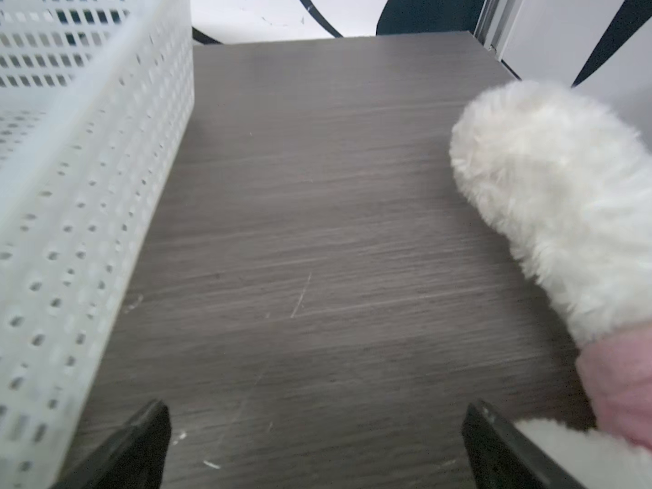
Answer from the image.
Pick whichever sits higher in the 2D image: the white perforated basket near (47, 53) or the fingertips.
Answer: The white perforated basket near (47, 53) is higher in the 2D image.
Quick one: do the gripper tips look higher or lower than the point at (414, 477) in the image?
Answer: The gripper tips are higher in the image.
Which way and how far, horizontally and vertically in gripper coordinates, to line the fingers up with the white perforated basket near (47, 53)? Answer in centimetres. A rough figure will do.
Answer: It's 22 cm left and 10 cm up.
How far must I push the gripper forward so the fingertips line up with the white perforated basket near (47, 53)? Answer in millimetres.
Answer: 206 mm.
